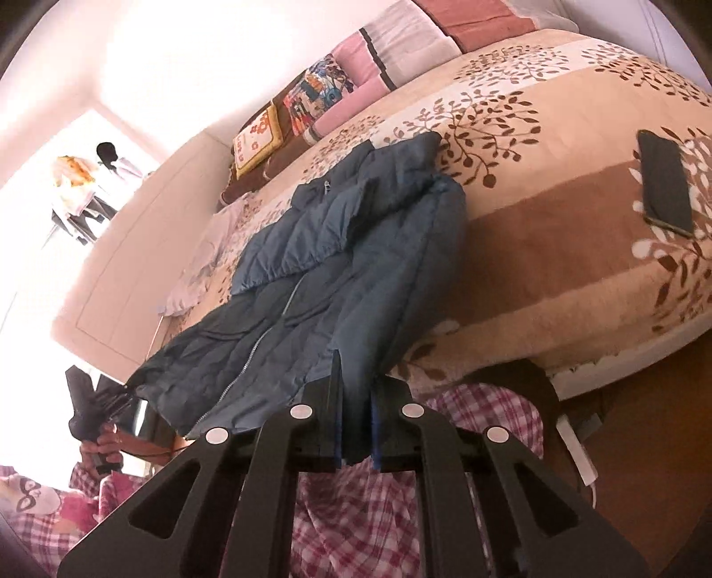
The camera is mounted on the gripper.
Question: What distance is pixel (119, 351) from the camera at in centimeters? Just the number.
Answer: 87.0

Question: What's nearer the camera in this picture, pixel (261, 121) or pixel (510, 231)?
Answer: pixel (510, 231)

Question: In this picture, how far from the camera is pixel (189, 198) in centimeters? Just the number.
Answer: 138.2

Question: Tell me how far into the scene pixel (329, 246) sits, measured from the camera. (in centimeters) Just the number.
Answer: 41.3

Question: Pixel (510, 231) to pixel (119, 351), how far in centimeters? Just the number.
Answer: 137.3

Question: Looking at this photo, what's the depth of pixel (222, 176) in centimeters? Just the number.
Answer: 161.1

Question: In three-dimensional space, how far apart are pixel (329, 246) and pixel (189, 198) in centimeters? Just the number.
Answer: 143.8

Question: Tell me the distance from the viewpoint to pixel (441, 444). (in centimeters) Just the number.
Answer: 6.1

